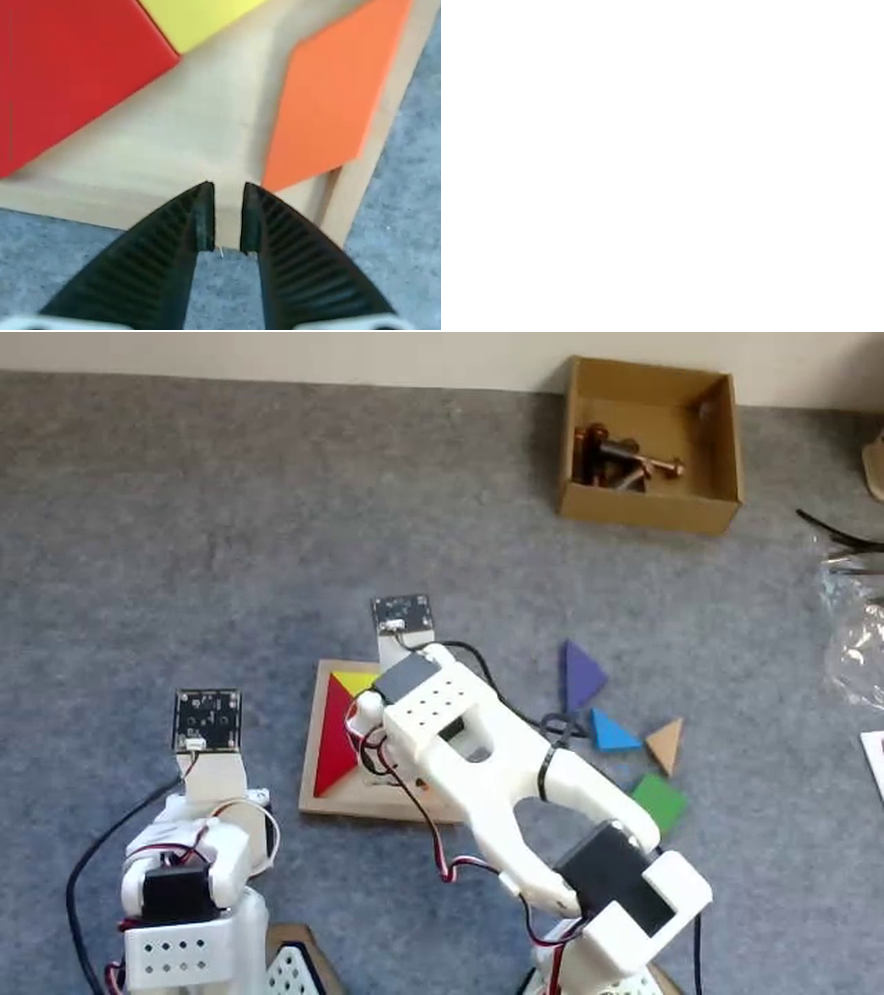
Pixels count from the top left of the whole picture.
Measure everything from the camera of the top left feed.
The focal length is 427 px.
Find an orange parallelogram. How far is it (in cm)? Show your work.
Pixel: (337, 87)
Opposite edges: (289, 64), (382, 94)
Span in pixels = √((382 − 289)² + (94 − 64)²) = 98 px
Physical span ≈ 2.7 cm
Depth = focal length × physical span / span in pixels = 427 × 2.7 / 98 = 11.8 cm
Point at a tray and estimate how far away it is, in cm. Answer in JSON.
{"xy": [210, 126], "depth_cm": 12.9}
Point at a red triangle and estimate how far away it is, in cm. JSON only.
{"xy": [58, 41], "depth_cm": 10.9}
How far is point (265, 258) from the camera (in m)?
0.094
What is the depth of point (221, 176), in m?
0.136
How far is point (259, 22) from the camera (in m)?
0.115
